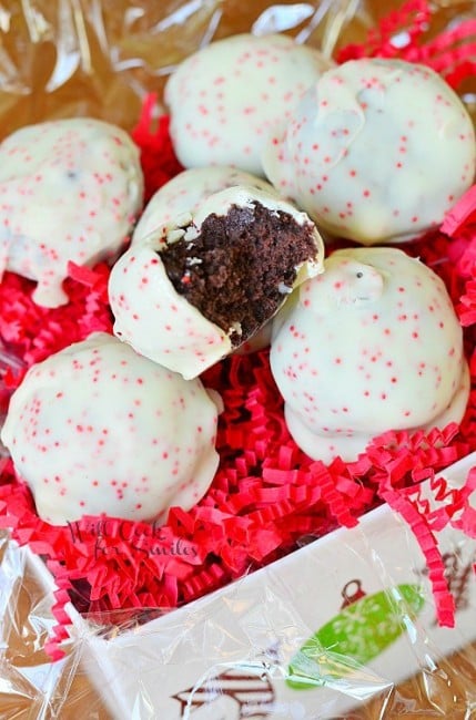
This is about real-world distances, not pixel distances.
I want to know how far the spot at pixel (404, 463) is from the spot at pixel (188, 308). Use a full sentence.
Answer:
Between the spot at pixel (404, 463) and the spot at pixel (188, 308), the distance is 2 inches.
In this photo, does the dark chocolate cookie interior near (240, 266) lie less than 5 inches from the point the shot was taken from?
Answer:
no
i need the depth for the round cake ball near (368, 353)
Use a full sentence.
Answer:
The round cake ball near (368, 353) is at a depth of 10 inches.
Compute the depth of the spot at pixel (188, 308) in camera coordinates. Use a full sentence.
Answer:
The spot at pixel (188, 308) lies at roughly 9 inches from the camera.
How far away from the viewer does the spot at pixel (92, 211) sit? Use a full sentence.
Answer:
The photo places the spot at pixel (92, 211) at a depth of 11 inches.
